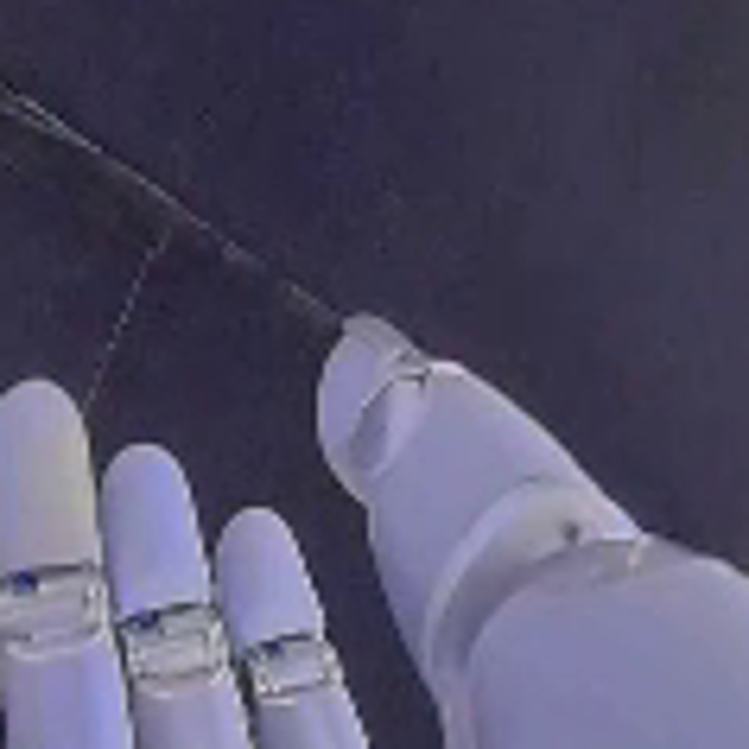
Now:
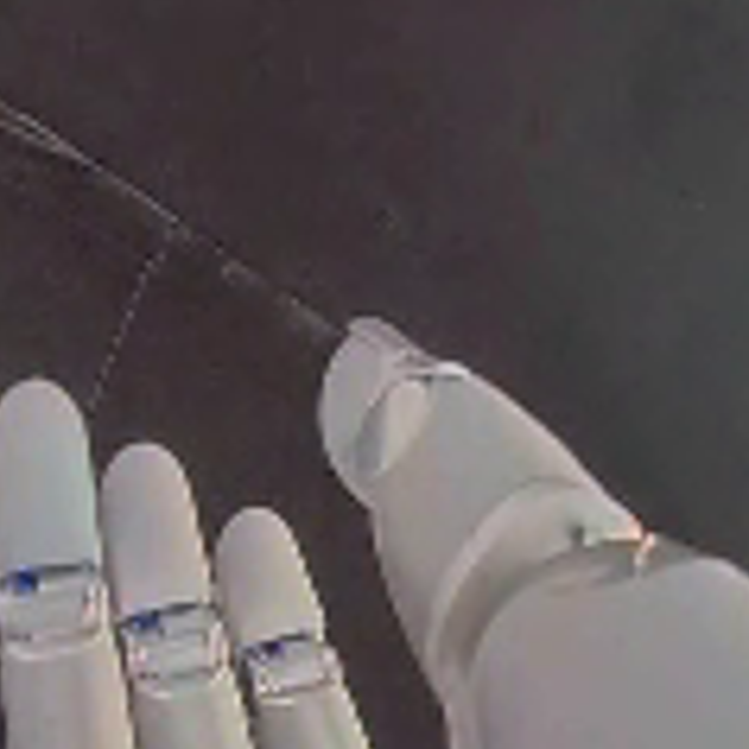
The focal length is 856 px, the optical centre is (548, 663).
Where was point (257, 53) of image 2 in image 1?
[261, 41]
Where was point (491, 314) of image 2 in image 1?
[495, 304]
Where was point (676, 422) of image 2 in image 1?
[678, 412]
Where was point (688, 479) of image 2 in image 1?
[688, 472]
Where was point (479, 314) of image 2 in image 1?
[482, 305]
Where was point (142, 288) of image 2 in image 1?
[146, 275]
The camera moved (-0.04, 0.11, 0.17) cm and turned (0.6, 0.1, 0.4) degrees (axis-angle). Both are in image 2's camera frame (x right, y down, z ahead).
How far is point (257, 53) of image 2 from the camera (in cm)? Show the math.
Same point in image 1: (261, 41)
Lens distortion: too large to triangulate
Depth ≈ 78.2 cm
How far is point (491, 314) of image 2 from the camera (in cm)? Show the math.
Same point in image 1: (495, 304)
Lens distortion: too large to triangulate
Depth ≈ 96.9 cm
